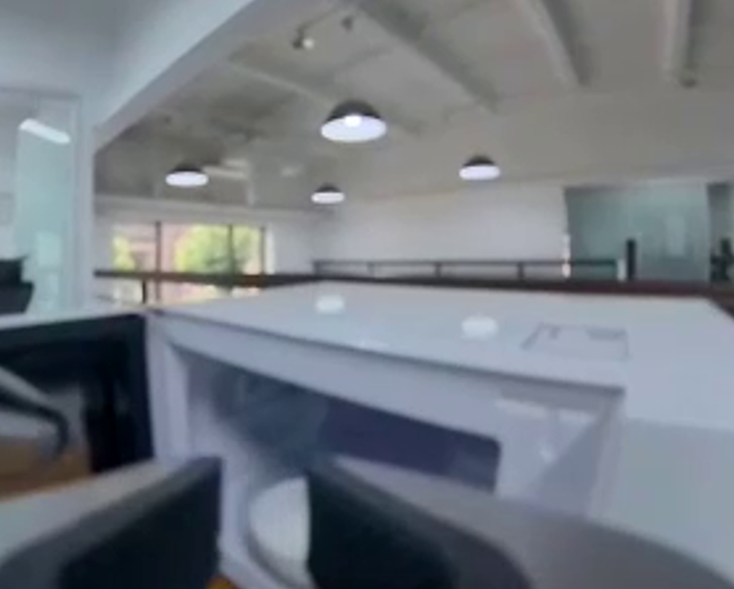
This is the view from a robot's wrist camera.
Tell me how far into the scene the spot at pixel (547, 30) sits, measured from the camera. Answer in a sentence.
The z-distance from the camera to the spot at pixel (547, 30) is 11.7 feet.
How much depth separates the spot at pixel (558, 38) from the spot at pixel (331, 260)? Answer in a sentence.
The spot at pixel (331, 260) is more remote from the camera than the spot at pixel (558, 38) by 6.3 feet.
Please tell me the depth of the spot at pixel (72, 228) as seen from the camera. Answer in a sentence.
The image puts the spot at pixel (72, 228) at a depth of 7.8 feet.
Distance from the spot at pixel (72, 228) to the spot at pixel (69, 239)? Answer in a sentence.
Going straight from the spot at pixel (69, 239) to the spot at pixel (72, 228) covers 0.3 feet.
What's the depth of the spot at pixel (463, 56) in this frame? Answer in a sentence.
The distance from the camera to the spot at pixel (463, 56) is 13.7 feet.
